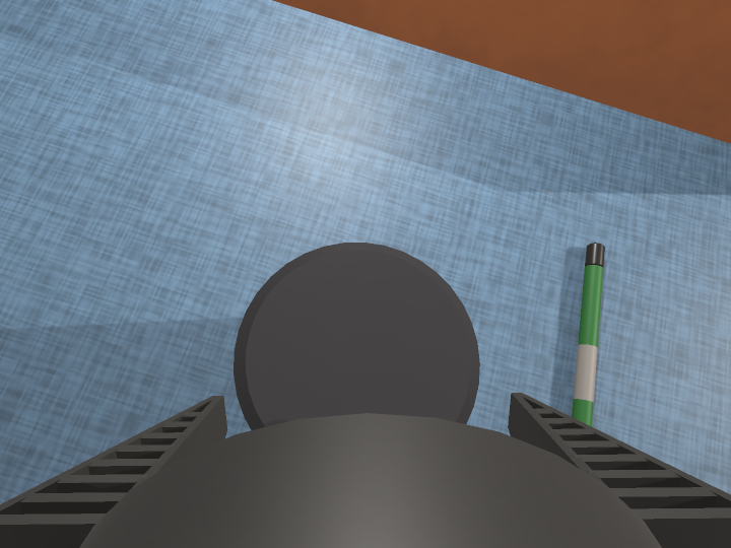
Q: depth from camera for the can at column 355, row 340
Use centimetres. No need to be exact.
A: The camera is 15 centimetres from the can at column 355, row 340.
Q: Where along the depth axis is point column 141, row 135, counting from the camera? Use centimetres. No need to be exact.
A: 28 centimetres, roughly.
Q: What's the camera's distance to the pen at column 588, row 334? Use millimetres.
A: Somewhere near 260 millimetres.
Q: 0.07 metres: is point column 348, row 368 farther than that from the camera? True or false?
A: true
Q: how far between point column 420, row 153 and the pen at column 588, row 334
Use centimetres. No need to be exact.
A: I'd say 14 centimetres.
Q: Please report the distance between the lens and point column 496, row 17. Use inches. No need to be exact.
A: Approximately 18 inches.
